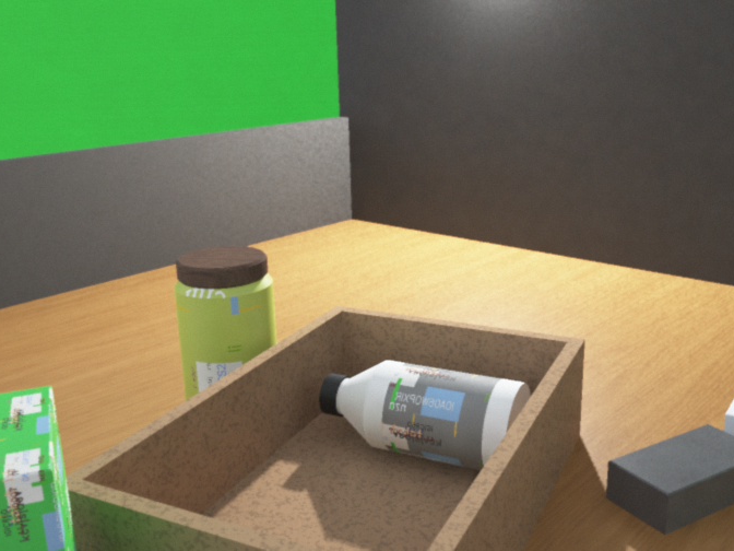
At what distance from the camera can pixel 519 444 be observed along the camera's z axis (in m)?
0.422

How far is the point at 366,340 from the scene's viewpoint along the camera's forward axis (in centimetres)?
63.5

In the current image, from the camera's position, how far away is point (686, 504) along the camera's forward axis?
46.8 cm

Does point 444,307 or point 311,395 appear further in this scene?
point 444,307

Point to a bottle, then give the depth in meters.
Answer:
(427,410), 0.520 meters

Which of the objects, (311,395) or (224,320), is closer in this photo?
(224,320)

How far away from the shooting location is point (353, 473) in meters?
0.535

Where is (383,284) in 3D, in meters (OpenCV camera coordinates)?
(0.020, 0.011, 0.957)

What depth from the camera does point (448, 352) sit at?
1.984ft

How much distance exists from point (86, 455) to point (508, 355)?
0.316 meters

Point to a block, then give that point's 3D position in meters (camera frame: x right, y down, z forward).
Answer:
(687, 477), at (0.191, 0.120, 0.475)

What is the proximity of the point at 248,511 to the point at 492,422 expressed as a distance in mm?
163

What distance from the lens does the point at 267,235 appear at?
3.887 ft

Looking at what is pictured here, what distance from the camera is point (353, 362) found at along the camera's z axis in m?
0.646

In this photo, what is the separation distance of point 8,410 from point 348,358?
1.111 feet

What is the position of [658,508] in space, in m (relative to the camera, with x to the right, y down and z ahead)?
(0.170, 0.136, 0.466)

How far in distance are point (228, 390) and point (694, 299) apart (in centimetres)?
58.1

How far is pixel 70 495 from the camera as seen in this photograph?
0.389 metres

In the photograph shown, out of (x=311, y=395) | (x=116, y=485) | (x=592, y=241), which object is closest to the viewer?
(x=116, y=485)
